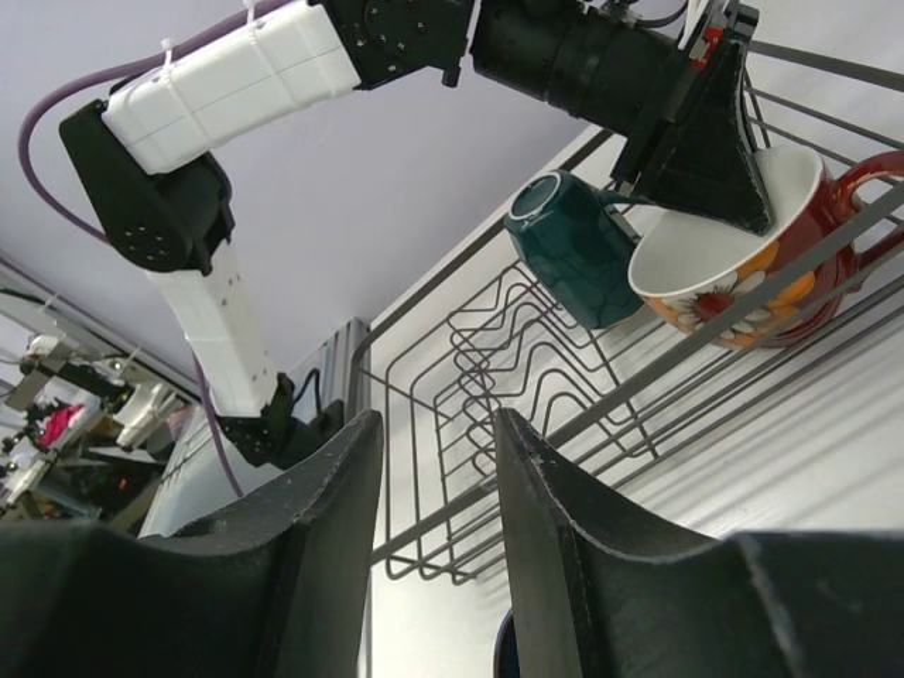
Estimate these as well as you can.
The big red patterned cup sideways from the fingers: how far (m)? Format: JSON Count left as positive.
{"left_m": -0.153}

Compared with the jaws, is the teal mug on the left or the right? Format: JSON
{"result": "right"}

how far ahead along the gripper direction is the red handle
Measure in m. Format: JSON
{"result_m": 0.141}

Would lining up on the dish rack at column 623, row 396 mean heading right? Format: JSON
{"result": true}

